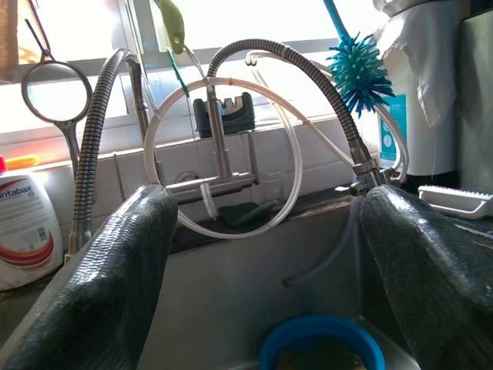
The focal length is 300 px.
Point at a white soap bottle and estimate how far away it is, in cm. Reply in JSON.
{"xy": [23, 232], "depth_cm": 35.1}
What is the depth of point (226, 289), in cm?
43.3
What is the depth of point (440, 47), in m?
0.383
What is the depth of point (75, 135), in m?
0.410
